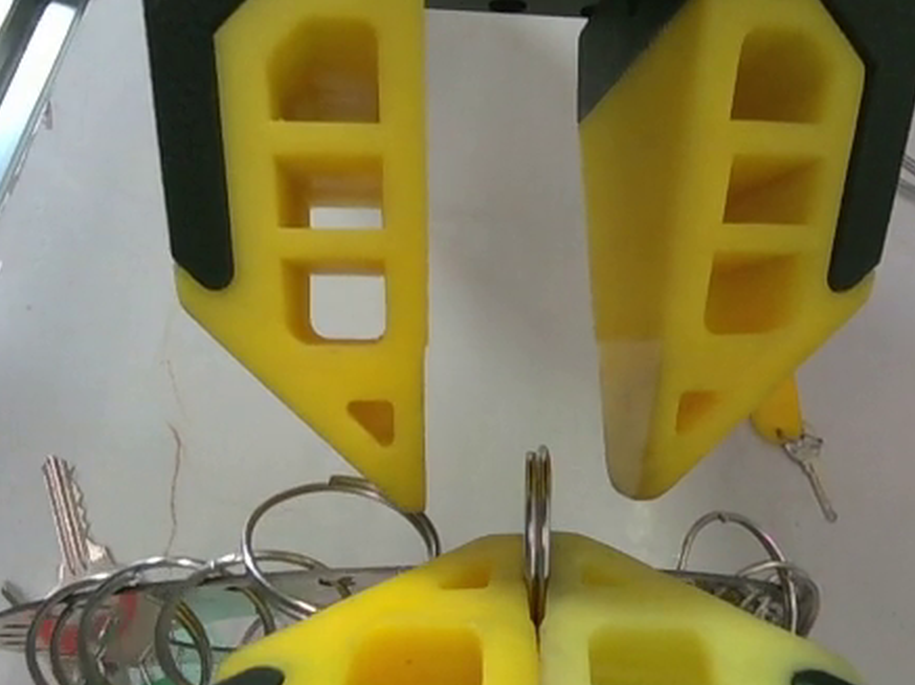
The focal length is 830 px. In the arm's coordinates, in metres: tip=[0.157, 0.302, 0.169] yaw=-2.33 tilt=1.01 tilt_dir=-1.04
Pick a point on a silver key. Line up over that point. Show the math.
Silver key: pixel (63, 516)
Going straight down, the gripper lands at: (301, 656)
Gap right in the image ≈ -0.066 m
Gap up in the image ≈ 0.031 m
Image right, in the arm's axes = (cos(yaw), sin(yaw)) = (cos(-2.33), sin(-2.33)) = (-0.688, -0.725)
Image up, in the arm's axes = (-sin(yaw), cos(yaw)) = (0.725, -0.688)
Move = gap right × image right + gap up × image up = -0.066 × (-0.688, -0.725) + 0.031 × (0.725, -0.688) = (0.068, 0.027) m
Goal = tip + move = (0.157, 0.302) + (0.068, 0.027) = (0.225, 0.329) m
Length of the move = √(0.068² + 0.027²) = 0.073 m
Already lined up (within 0.02 m)? 0.073 ≥ 0.02, so no
